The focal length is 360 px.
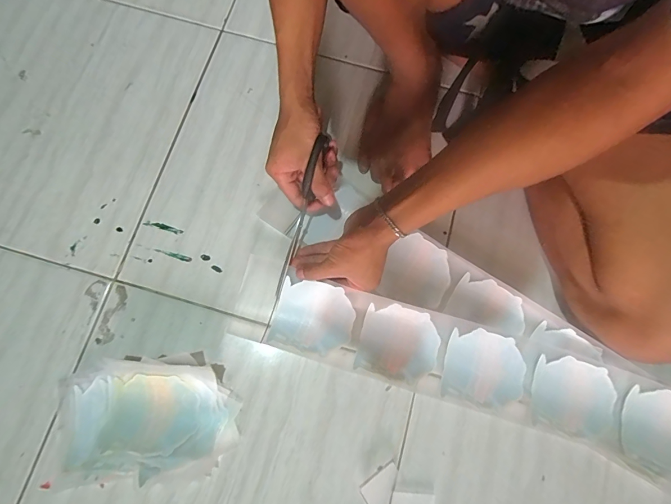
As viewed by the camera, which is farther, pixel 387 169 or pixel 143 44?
pixel 143 44

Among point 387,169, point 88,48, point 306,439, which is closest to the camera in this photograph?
point 306,439

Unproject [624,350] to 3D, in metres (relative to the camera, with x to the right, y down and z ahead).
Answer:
(0.299, 0.102, 0.378)

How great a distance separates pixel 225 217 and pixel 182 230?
5.9 centimetres

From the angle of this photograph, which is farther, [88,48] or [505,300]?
[88,48]

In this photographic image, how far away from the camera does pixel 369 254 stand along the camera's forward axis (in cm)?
39.1

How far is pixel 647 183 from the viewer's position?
13.65 inches

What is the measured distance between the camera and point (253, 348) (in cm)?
44.0

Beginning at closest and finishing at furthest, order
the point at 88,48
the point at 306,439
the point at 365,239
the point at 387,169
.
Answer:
the point at 365,239, the point at 306,439, the point at 387,169, the point at 88,48

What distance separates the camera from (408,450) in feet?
1.38

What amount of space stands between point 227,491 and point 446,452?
0.25 metres

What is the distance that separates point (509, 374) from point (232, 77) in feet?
1.81

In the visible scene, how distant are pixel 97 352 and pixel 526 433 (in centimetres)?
51.8

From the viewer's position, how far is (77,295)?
17.56 inches

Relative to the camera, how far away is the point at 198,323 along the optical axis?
0.44 metres

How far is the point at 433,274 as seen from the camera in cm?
46.7

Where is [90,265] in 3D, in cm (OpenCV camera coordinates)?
(-31.4, 1.8, 45.6)

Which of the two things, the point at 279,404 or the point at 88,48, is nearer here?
the point at 279,404

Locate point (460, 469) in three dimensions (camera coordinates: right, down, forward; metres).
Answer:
(0.145, 0.252, 0.419)

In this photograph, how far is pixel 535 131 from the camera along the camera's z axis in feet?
0.95

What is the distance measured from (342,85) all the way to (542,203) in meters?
0.32

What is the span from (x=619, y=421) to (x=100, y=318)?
0.64 meters

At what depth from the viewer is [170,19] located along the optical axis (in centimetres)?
54.4
